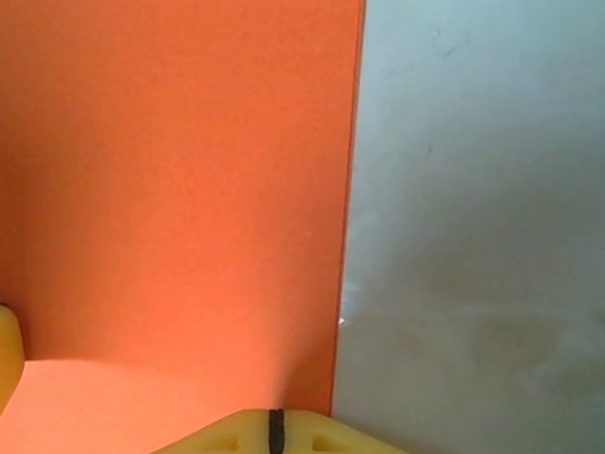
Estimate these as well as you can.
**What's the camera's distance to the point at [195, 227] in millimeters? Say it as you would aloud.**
ninety-two millimetres

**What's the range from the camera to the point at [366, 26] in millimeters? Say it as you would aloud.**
seventy-two millimetres

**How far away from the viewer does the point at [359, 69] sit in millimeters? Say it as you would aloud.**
seventy-four millimetres

